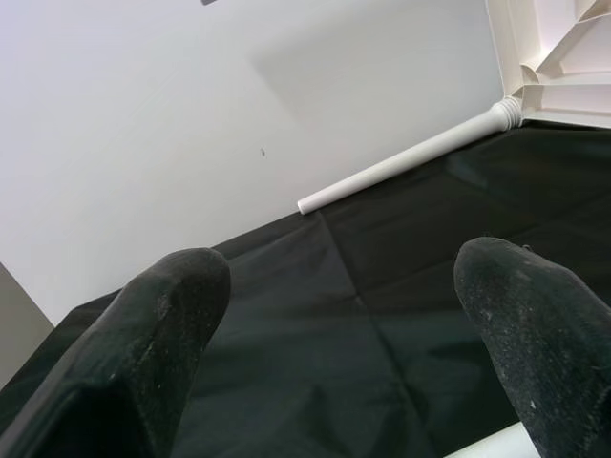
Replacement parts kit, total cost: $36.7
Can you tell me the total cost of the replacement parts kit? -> $36.7
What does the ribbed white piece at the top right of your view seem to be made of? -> It seems to be made of molded plastic.
What's the distance to the surface at (181, 40) from the camera position, in cm? -> 62.7 cm.
What distance is the surface at (250, 216) from the camera at, in cm? -> 71.9 cm.
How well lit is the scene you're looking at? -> It is lit well enough to see clearly, with a bright wall and a much darker covered surface.
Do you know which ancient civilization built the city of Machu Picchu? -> Machu Picchu was built by the Inca civilization.
Work out how far the surface at (201, 111) is from the camera's viewpoint. In cm, please. -> 66.6 cm.
Find the distance between the leg located at (401, 162) and the camera. In cm, please. -> 66.5 cm.
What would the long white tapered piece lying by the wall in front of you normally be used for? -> Holding up furniture
